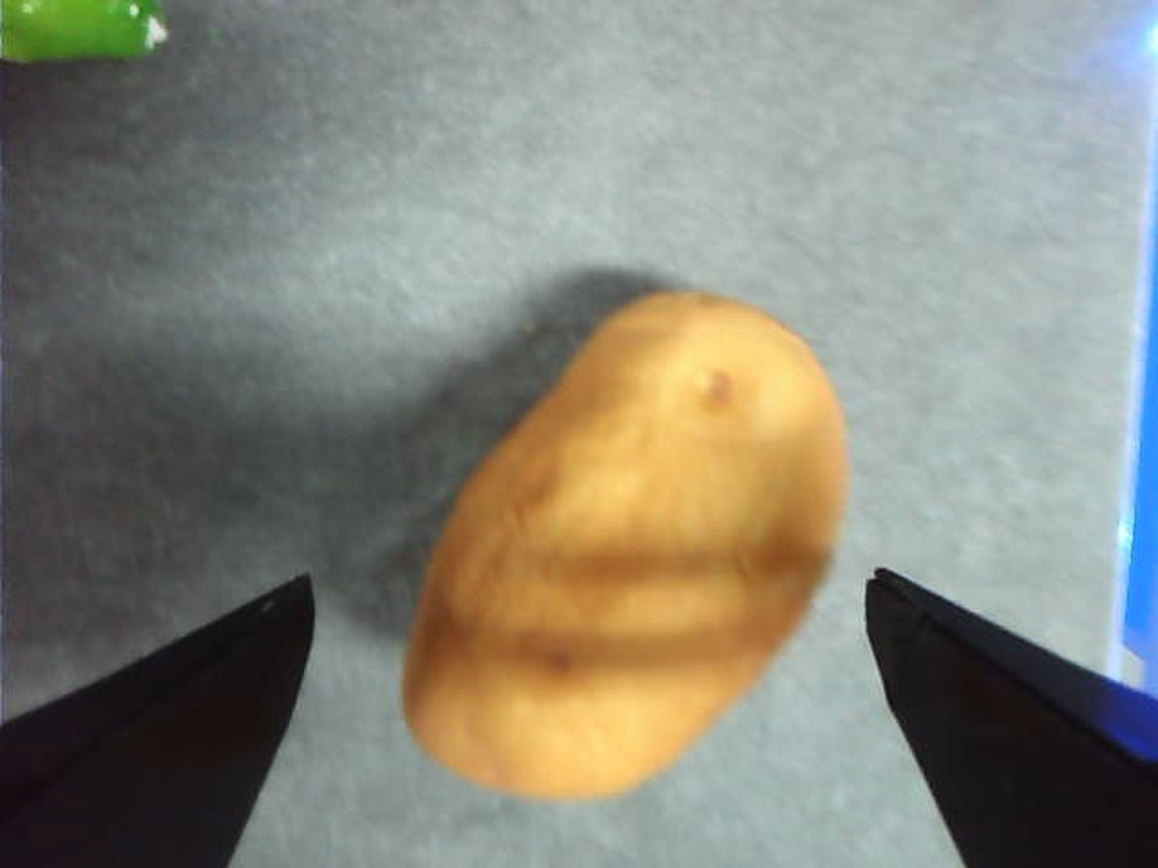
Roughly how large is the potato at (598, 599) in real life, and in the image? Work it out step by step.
Physical size ≈ 9.3 cm
Opposite edges: (465, 777), (796, 336)
Size in pixels = √((796 − 465)² + (777 − 336)²) = 551 px
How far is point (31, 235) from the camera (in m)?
0.163
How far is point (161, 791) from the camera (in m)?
0.092
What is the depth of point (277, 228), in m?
0.163
